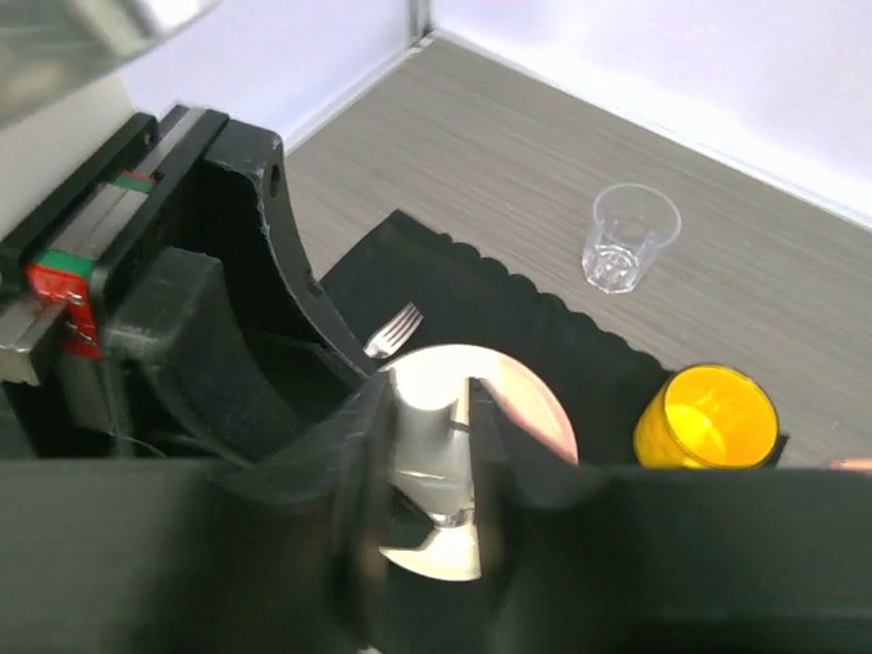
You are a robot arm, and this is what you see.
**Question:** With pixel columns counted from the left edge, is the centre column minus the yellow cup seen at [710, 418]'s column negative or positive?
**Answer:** negative

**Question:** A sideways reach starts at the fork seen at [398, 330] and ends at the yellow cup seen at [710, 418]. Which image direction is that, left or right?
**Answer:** right

